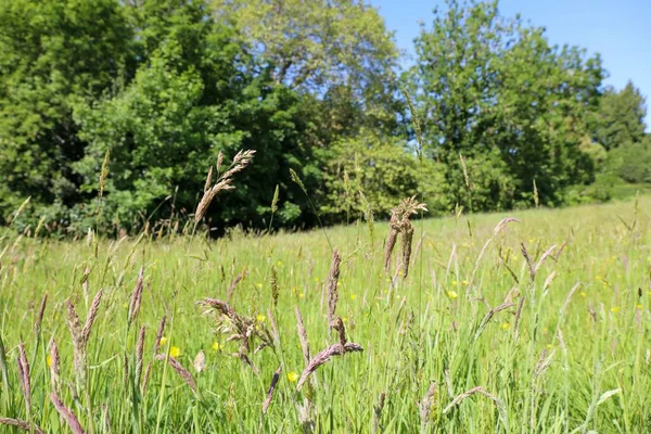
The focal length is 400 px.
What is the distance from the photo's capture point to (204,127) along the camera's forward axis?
1319cm

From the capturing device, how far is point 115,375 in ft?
4.05

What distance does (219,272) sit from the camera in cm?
252

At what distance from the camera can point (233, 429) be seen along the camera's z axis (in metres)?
1.17

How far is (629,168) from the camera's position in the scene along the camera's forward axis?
43344 mm

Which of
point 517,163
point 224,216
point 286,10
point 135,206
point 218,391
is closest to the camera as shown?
point 218,391

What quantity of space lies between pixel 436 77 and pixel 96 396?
21.1 metres

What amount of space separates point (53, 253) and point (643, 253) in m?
5.34

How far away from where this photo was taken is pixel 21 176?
455 inches

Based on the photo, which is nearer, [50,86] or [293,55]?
[50,86]

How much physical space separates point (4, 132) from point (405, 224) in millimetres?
14064

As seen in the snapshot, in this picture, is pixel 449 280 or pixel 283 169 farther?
pixel 283 169

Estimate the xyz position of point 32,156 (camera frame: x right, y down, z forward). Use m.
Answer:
(-8.56, -1.76, 11.64)

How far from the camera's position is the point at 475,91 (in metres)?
19.4

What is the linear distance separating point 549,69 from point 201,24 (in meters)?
17.5

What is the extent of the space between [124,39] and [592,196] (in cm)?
2598

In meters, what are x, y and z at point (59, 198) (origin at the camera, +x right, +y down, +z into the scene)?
(-7.94, -0.57, 11.91)

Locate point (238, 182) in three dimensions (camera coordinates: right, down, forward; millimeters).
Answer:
(-3156, -1235, 14430)

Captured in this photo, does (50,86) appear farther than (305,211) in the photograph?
No

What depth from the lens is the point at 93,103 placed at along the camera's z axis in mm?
11461

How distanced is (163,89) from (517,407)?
515 inches

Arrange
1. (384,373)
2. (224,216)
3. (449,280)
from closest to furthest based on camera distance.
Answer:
(384,373)
(449,280)
(224,216)

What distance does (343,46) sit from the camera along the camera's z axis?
17.7 meters
